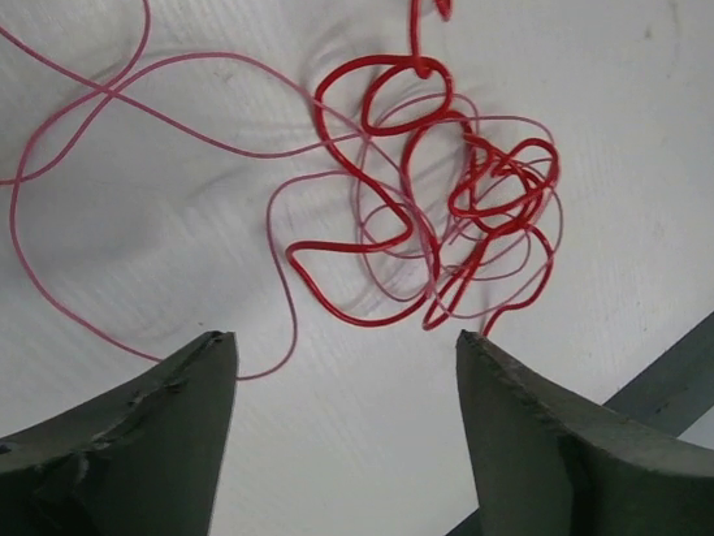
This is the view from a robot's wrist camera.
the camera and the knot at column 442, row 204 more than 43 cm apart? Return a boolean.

False

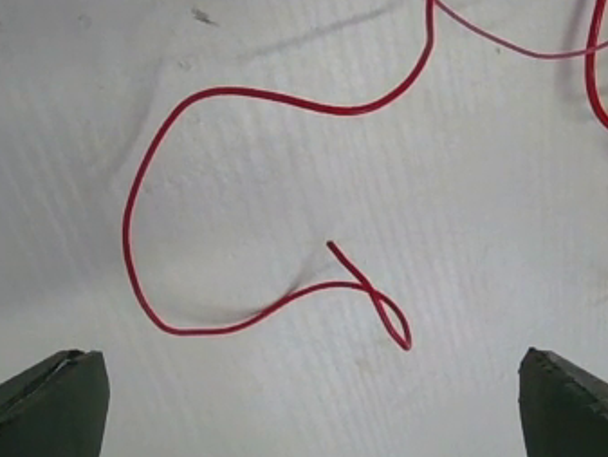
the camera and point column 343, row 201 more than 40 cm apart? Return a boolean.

False

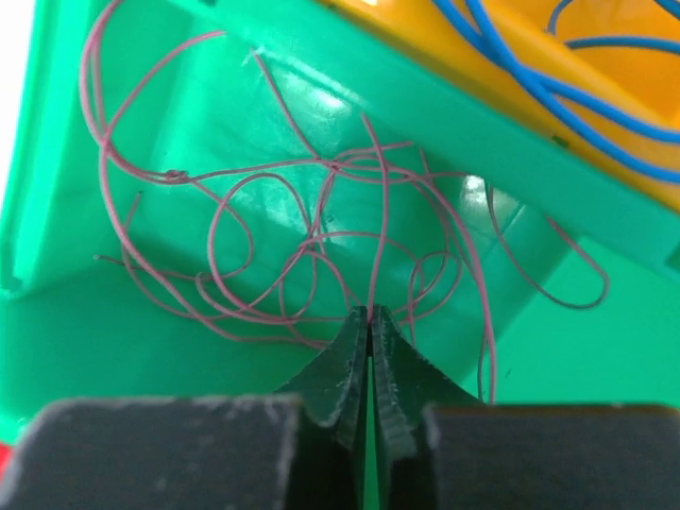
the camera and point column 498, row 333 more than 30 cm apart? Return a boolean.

False

